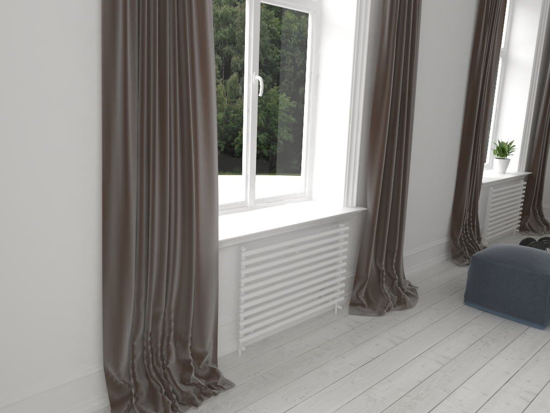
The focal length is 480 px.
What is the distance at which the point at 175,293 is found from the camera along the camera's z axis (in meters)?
2.16

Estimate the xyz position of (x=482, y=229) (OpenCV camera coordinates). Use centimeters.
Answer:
(209, 24, 481)

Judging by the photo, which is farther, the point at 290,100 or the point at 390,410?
the point at 290,100

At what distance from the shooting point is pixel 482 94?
411cm

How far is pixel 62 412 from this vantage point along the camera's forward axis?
6.49 feet

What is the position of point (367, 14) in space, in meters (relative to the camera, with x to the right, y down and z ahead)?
(0.57, -1.18, 2.93)

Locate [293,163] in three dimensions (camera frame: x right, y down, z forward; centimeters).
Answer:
(13, -29, 323)

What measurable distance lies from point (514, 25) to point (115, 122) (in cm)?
491

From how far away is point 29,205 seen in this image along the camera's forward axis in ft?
5.76

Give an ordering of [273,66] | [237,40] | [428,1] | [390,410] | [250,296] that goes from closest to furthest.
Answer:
[390,410] < [250,296] < [237,40] < [273,66] < [428,1]

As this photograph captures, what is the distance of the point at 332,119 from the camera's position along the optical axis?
3138 mm

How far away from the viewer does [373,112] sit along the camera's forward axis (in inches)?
119

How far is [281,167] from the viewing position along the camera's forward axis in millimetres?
3157

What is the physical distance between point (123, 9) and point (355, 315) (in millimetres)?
2256

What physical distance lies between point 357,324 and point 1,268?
2.04m

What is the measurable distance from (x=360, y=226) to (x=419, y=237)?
0.89 meters

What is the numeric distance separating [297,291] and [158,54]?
165 centimetres

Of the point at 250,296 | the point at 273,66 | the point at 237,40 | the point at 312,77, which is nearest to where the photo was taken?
the point at 250,296

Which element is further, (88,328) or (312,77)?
(312,77)

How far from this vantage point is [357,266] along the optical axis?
3224 millimetres

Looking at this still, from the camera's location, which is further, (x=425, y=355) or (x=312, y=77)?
(x=312, y=77)

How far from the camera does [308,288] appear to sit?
9.36 feet

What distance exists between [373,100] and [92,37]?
5.85 ft
